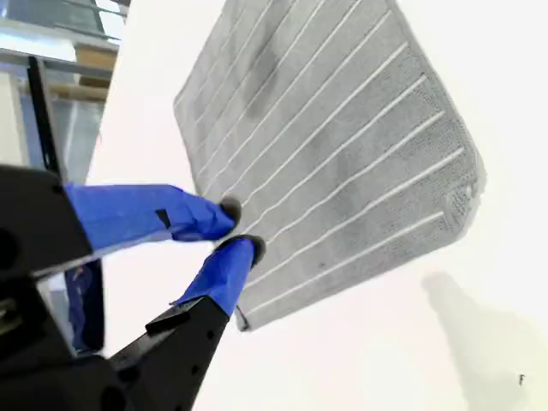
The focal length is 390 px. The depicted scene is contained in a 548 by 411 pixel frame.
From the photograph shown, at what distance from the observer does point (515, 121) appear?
0.200 metres

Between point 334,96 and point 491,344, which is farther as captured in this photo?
point 334,96

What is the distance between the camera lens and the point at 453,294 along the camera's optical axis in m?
0.214

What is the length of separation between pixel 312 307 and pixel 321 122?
14.8 cm

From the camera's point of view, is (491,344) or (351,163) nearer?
(491,344)

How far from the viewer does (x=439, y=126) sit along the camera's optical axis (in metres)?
0.233

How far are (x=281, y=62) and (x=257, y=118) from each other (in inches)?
2.41

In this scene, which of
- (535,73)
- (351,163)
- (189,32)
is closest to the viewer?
(535,73)

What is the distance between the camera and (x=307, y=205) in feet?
1.077

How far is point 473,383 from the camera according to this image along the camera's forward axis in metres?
0.200

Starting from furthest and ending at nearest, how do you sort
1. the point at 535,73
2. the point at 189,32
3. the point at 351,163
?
the point at 189,32 → the point at 351,163 → the point at 535,73

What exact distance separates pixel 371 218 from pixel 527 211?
9.7 cm

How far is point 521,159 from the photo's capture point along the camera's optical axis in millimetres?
197

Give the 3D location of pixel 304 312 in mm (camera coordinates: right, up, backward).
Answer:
(22, -86, -308)

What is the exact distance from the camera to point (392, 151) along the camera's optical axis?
26.1 centimetres

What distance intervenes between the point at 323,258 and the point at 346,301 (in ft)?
0.133

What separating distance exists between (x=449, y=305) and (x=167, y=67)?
54.0cm

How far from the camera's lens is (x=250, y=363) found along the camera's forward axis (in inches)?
14.12

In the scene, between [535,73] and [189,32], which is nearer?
[535,73]

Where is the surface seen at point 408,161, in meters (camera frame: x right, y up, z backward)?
(0.085, 0.028, -0.251)

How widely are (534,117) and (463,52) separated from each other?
56 mm

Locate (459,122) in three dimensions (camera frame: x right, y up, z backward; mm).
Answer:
(105, 48, -223)

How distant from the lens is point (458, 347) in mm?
209
